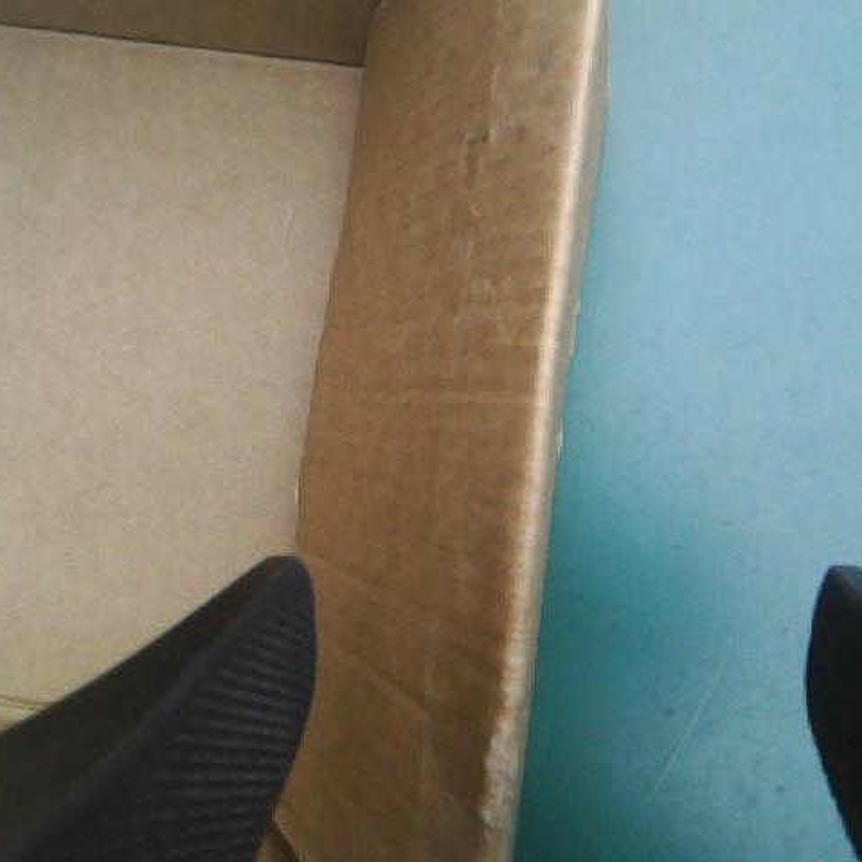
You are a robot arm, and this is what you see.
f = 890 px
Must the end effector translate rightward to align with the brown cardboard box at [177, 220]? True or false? False
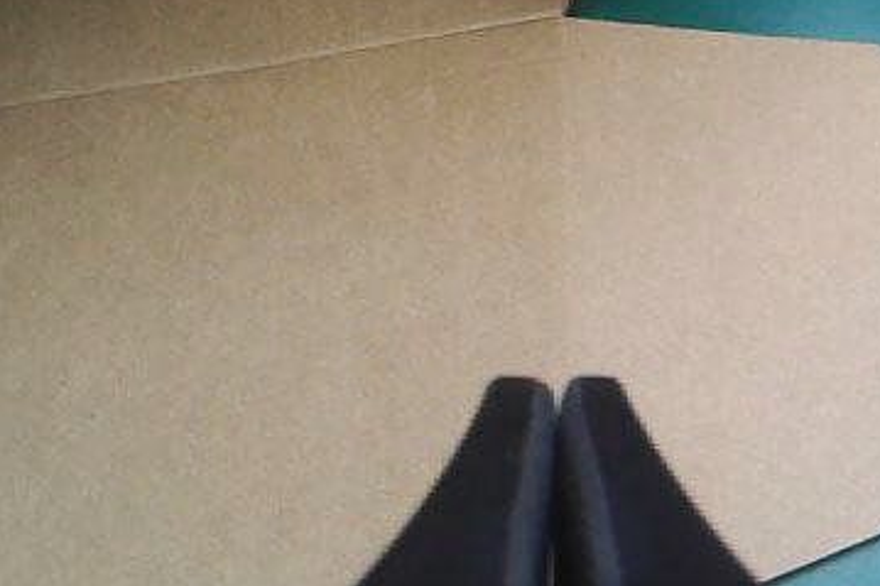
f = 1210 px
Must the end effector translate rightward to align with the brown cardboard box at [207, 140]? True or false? False
